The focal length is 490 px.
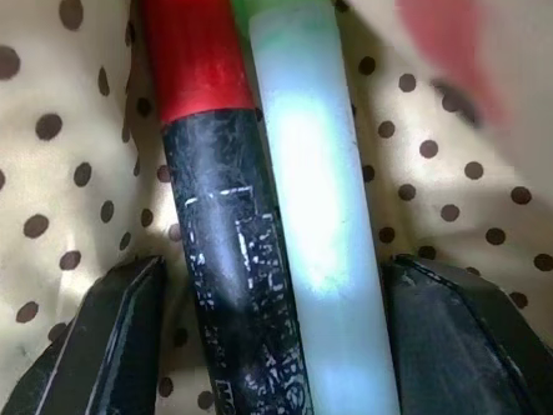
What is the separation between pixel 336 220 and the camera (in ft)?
0.297

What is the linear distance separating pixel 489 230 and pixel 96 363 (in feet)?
0.272

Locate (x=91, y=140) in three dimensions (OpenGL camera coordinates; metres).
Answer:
(-0.032, 0.011, -0.082)

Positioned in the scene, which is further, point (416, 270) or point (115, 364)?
point (416, 270)

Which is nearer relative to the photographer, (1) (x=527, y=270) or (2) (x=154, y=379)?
(2) (x=154, y=379)

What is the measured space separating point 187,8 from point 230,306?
0.054 metres

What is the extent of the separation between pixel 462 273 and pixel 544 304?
3.2 centimetres

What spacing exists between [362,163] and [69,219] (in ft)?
0.200

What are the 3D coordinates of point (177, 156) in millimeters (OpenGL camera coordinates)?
(-19, 10, -92)

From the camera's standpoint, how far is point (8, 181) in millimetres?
71

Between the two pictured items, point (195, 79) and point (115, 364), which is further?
point (195, 79)

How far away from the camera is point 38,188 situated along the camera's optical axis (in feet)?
0.246

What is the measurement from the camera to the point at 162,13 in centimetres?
8.7

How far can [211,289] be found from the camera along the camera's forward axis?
0.090 meters

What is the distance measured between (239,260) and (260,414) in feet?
0.094

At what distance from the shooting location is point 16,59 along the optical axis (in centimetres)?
6.6

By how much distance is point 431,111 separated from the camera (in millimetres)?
104

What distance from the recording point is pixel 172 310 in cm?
9.8

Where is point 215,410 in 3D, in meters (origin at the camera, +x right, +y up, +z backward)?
(-0.012, -0.040, -0.093)

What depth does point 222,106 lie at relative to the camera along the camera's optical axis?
9.1 cm

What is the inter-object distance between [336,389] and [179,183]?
49 mm
